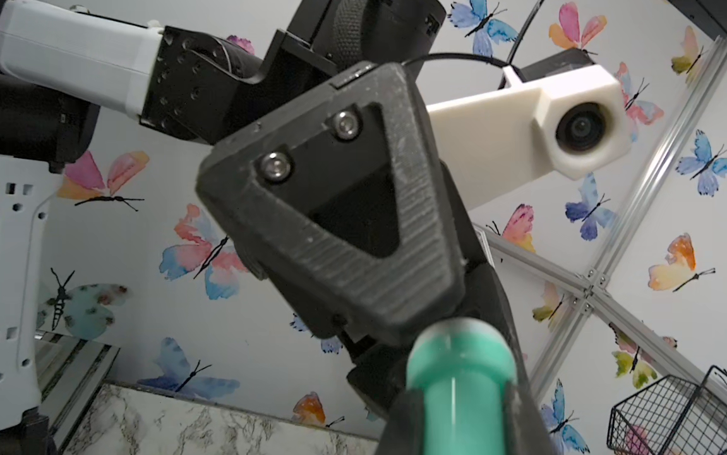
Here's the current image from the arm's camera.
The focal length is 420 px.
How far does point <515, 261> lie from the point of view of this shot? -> Close to 78.5 cm.
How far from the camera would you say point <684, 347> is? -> Its depth is about 62.6 cm.
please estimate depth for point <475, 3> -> 64.0 cm or so.
